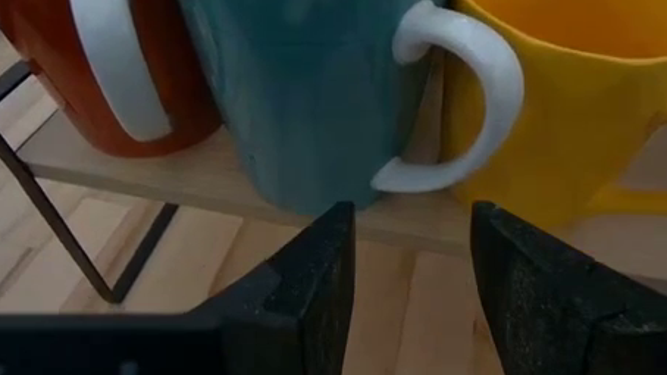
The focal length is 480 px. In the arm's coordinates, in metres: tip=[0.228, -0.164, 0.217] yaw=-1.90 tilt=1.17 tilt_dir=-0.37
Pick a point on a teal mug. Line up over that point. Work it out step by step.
Teal mug: pixel (306, 36)
Going straight down, the gripper lands: below the image
Gap right in the image ≈ -0.031 m
Gap up in the image ≈ 0.048 m
Image right, in the arm's axes = (cos(yaw), sin(yaw)) = (cos(-1.90), sin(-1.90)) = (-0.323, -0.946)
Image up, in the arm's axes = (-sin(yaw), cos(yaw)) = (0.946, -0.323)
Move = gap right × image right + gap up × image up = -0.031 × (-0.323, -0.946) + 0.048 × (0.946, -0.323) = (0.055, 0.014) m
Target = tip + move = (0.228, -0.164) + (0.055, 0.014) = (0.283, -0.150) m
Distance to move = √(0.055² + 0.014²) = 0.057 m
Lined up to begin with (within 0.02 m)? 0.057 ≥ 0.02, so no
